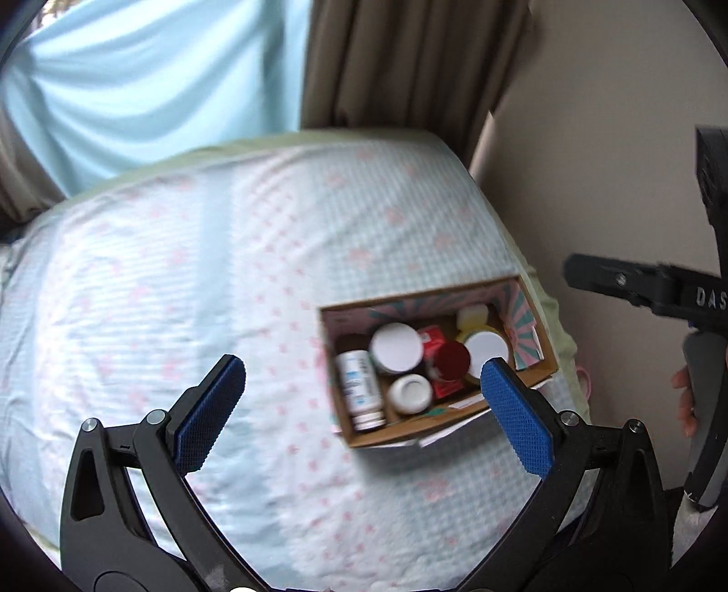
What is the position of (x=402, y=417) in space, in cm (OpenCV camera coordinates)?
(5.4, 19.7, 36.5)

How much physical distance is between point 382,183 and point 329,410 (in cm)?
48.0

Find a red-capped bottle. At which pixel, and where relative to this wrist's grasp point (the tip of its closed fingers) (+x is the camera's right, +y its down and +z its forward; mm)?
[452, 359], offset (116, 70, 213)

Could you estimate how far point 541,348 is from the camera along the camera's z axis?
13.55 inches

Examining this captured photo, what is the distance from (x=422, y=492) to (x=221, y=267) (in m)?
0.500

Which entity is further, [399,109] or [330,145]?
[399,109]

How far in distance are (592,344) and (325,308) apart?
2.148 feet

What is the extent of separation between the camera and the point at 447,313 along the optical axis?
43.2cm

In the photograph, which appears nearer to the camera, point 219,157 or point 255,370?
point 255,370

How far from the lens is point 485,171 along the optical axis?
0.823m

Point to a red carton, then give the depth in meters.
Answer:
(432, 339), 0.398 meters

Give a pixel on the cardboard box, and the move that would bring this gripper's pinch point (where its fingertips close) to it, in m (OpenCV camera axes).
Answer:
(437, 430), offset (0.086, 0.144, 0.160)

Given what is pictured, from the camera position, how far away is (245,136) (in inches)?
33.18

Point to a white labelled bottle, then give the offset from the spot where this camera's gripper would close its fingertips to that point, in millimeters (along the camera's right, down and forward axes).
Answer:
(360, 387), offset (-5, 107, 219)

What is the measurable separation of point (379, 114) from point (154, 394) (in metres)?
0.879

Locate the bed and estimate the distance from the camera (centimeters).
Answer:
(182, 283), 43.6 centimeters

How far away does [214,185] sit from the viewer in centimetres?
55.4

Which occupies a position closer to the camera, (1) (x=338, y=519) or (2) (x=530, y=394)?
(2) (x=530, y=394)

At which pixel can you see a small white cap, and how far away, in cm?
[411, 392], 35.4 cm

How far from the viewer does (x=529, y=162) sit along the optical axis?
630 millimetres

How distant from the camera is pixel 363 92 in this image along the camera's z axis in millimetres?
646

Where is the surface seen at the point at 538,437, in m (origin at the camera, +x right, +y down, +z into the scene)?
(0.052, 0.047, 0.062)

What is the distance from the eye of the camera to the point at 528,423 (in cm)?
6.9
